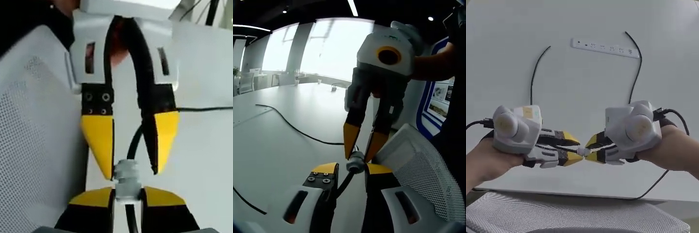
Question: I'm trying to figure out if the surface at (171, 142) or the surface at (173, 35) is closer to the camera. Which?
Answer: Depth-wise, of the surface at (171, 142) and the surface at (173, 35), the nearer is the surface at (171, 142).

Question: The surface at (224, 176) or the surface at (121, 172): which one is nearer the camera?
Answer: Between the surface at (224, 176) and the surface at (121, 172), the lens is nearest to the surface at (121, 172).

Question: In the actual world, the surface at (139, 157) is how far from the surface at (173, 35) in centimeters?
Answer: Measured in 3D, the distance from the surface at (139, 157) to the surface at (173, 35) is 35.3 cm.

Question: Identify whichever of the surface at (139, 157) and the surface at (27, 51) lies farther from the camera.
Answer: Of the surface at (139, 157) and the surface at (27, 51), the more distant from the viewpoint is the surface at (139, 157).

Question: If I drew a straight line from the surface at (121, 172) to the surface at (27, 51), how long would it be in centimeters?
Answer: As the crow flies, the surface at (121, 172) to the surface at (27, 51) is 21.0 cm.

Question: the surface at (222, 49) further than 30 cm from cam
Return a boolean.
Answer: true

